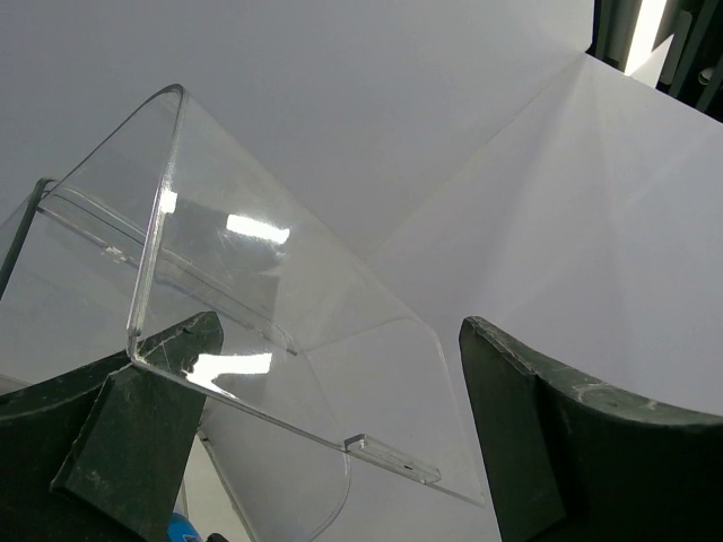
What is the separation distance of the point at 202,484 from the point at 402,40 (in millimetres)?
691

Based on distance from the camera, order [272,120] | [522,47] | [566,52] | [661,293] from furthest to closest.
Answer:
[566,52]
[522,47]
[661,293]
[272,120]

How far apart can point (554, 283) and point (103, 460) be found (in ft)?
2.27

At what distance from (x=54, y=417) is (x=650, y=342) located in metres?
0.71

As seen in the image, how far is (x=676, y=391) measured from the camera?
0.58m

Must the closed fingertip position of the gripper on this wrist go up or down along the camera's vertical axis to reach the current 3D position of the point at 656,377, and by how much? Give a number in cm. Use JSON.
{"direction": "down", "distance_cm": 12.1}

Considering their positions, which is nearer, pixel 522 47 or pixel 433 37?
pixel 433 37

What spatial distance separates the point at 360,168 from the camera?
0.65m

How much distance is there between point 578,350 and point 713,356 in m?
0.16

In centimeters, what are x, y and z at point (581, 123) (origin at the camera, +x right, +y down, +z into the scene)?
(37.8, -25.2, 72.8)

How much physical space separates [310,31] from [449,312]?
0.47 m

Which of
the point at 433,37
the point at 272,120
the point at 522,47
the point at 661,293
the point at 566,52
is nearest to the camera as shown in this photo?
the point at 272,120

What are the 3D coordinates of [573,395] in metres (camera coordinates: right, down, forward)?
(0.040, 0.022, 0.079)

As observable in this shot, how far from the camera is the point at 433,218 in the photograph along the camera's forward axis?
0.79 metres

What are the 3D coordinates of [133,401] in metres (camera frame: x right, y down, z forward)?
(-0.048, 0.027, 0.096)

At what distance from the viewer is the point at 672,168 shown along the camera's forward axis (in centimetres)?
65.2

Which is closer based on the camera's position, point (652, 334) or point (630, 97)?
point (652, 334)

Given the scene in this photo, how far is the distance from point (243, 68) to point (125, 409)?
16.66 inches

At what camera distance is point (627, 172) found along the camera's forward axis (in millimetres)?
678

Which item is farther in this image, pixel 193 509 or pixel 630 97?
pixel 630 97

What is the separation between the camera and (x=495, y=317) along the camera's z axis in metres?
0.70

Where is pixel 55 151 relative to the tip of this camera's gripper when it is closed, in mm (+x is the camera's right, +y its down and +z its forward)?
(-254, -125, 234)

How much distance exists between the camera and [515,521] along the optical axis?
0.328 feet

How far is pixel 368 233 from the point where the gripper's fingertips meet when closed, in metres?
0.63

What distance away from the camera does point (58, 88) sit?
0.35 meters

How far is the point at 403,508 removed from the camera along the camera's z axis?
66.9 cm

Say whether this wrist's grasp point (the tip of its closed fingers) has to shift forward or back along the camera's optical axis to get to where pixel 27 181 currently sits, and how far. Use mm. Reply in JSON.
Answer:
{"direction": "forward", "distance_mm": 236}
